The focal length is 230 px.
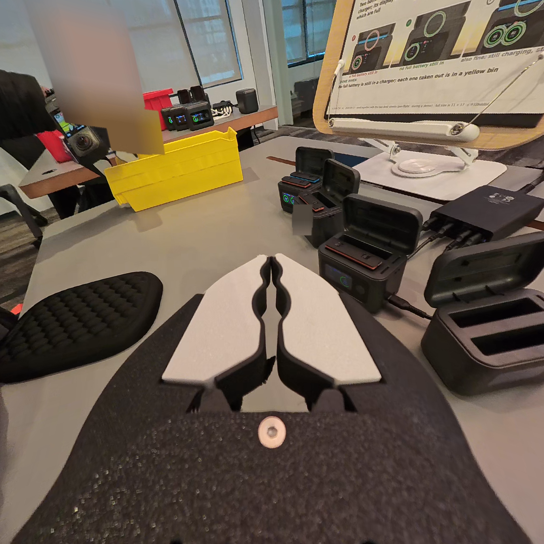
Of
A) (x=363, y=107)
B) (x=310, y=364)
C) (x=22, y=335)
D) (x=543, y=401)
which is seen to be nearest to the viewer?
(x=310, y=364)

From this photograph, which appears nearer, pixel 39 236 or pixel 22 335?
pixel 22 335

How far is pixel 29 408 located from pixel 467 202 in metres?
0.53

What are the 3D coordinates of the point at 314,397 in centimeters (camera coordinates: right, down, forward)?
(1.3, 3.8, 7.0)

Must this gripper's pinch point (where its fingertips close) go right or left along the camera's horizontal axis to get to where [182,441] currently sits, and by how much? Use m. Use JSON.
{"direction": "left", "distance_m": 0.019}

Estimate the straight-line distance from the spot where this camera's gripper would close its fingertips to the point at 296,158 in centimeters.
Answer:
31.4

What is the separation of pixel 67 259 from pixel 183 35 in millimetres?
4225

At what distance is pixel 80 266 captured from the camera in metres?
0.40

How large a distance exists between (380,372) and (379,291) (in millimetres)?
150

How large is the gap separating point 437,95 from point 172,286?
413 mm

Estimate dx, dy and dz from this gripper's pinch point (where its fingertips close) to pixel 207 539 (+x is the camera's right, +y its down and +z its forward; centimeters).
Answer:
(-1.1, 5.2, -10.7)

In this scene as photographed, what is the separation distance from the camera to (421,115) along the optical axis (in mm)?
293

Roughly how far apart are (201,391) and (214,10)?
15.785ft

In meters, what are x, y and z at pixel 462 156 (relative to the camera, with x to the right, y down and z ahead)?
(0.293, -0.177, 0.352)

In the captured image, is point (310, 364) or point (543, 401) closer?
point (310, 364)

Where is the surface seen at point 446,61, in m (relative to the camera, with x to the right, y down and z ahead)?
(0.206, -0.248, 0.269)

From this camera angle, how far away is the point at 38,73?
253.6cm

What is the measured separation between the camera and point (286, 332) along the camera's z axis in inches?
3.08

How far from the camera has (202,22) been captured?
312.8 cm

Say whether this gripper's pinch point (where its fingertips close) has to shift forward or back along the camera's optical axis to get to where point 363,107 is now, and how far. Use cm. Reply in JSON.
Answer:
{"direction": "forward", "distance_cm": 20.6}

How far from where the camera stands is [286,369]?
0.07 metres

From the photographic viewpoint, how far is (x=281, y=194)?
1.279 ft

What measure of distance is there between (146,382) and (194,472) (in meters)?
0.03

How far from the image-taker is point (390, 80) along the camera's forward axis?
1.043ft

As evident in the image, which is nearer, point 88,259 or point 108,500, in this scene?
point 108,500

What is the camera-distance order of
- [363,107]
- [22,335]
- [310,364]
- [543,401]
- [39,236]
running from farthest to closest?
[39,236], [363,107], [22,335], [543,401], [310,364]

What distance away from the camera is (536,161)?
5.476ft
